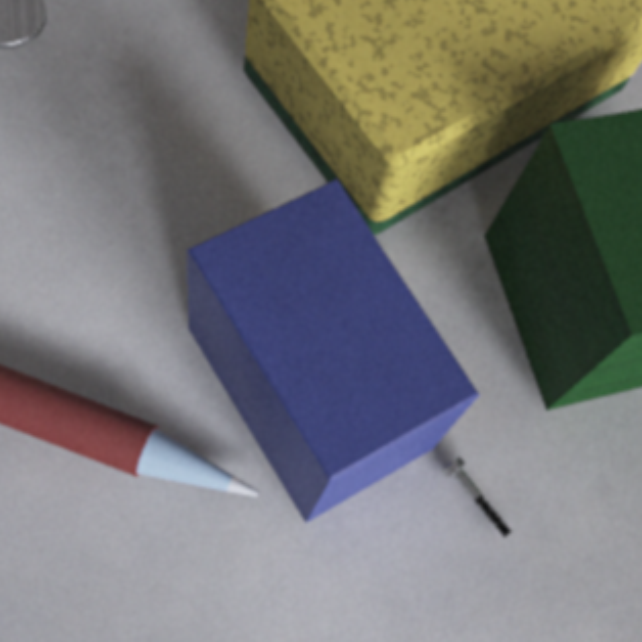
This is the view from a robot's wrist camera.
Give the depth of point (176, 373) relative to the camera.
Answer: It's 0.221m away.
From the camera, how far is point (387, 301)?
Answer: Roughly 0.189m.
Does the sponge at (450, 33) lie farther from the camera than the block at (322, 348)?
Answer: yes
